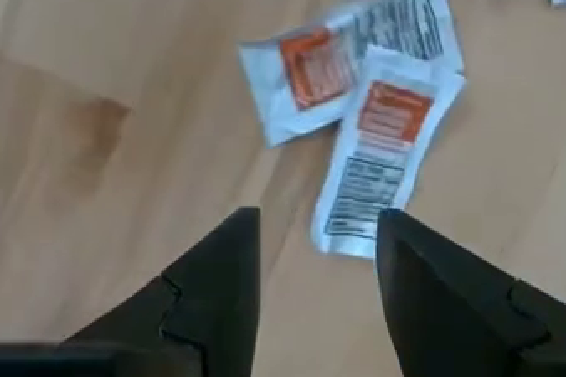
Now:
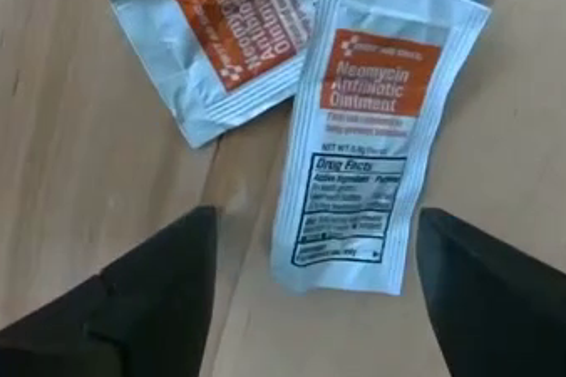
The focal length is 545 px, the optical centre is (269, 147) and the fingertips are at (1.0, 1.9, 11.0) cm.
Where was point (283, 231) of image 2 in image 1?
[322, 208]
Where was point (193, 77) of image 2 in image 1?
[279, 100]
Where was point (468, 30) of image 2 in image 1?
[450, 91]
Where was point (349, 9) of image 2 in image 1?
[382, 69]
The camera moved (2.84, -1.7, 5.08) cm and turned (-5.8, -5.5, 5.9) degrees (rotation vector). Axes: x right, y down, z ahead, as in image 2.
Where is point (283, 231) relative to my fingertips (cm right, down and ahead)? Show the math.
Same point in image 1: (322, 208)
Lens distortion: small
Without the rotation = (322, 208) rotated by (5.8, 5.5, -5.9) degrees = (378, 145)
Shift in x = 378 - 283 = 95 px
Pixels from centre = 378 - 269 = 109 px
Depth = (focal length * move right - pixels from centre * move ahead) / shift = (545 * 2.84 - 109 * 5.08) / 95 = (1547.8 - 553.72) / 95 = 994.08 / 95 = 10.5 cm
Right of the camera = (x - centre x) * depth / focal length = (283 - 269) * 10.5 / 545 = 0.3 cm
Down from the camera = (y - centre y) * depth / focal length = (231 - 147) * 10.5 / 545 = 1.6 cm
Offset = (right, down, depth) - fingertips = (0.3, 1.6, 10.5) - (1.0, 1.9, 11.0) = (-0.7, -0.3, -0.5) cm
Is that point where the fingertips would close? yes
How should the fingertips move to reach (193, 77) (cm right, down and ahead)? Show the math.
Same point in image 1: (279, 100)
Lens distortion: small
Without the rotation = (279, 100) rotated by (5.8, 5.5, -5.9) degrees = (324, 40)
Shift in x = 324 - 193 = 131 px
Pixels from centre = 324 - 269 = 55 px
Depth = (focal length * move right - pixels from centre * move ahead) / shift = (545 * 2.84 - 55 * 5.08) / 131 = (1547.8 - 279.4) / 131 = 1268.4 / 131 = 9.7 cm
Right of the camera = (x - centre x) * depth / focal length = (193 - 269) * 9.7 / 545 = -1.4 cm
Down from the camera = (y - centre y) * depth / focal length = (77 - 147) * 9.7 / 545 = -1.2 cm
Offset = (right, down, depth) - fingertips = (-1.4, -1.2, 9.7) - (1.0, 1.9, 11.0) = (-2.4, -3.1, -1.3) cm
Is that point where the fingertips would close? no
